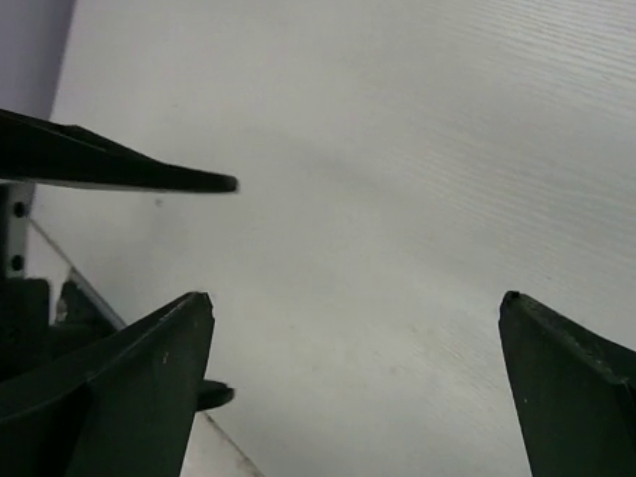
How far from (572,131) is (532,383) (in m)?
0.213

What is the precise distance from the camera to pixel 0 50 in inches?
27.93

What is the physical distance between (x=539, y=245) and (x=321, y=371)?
0.184 metres

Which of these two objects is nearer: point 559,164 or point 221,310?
point 559,164

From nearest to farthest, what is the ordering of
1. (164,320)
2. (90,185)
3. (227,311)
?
(164,320) < (90,185) < (227,311)

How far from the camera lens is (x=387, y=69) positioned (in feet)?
1.230

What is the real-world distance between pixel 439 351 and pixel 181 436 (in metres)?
0.241

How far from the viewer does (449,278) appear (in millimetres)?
340

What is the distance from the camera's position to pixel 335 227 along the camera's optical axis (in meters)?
0.404

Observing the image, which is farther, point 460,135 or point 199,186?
point 460,135

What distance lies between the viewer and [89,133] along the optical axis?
0.602 feet

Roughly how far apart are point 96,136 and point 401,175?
22.1cm

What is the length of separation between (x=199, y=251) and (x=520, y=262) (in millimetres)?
299

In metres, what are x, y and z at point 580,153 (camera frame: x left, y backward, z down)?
(-0.139, -0.288, -0.045)

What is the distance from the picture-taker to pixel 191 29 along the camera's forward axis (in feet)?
1.746

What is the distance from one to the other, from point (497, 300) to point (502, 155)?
0.083m

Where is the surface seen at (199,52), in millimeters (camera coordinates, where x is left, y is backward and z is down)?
(108, -521, -171)

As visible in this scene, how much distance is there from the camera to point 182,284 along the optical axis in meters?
0.530

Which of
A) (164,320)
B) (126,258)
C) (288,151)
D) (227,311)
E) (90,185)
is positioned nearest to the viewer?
(164,320)

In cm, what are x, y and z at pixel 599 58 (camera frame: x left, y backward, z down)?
(-14.6, -28.1, -9.4)

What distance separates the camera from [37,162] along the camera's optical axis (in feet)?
0.561

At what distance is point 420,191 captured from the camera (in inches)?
13.98

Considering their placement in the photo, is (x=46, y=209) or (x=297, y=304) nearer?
(x=297, y=304)
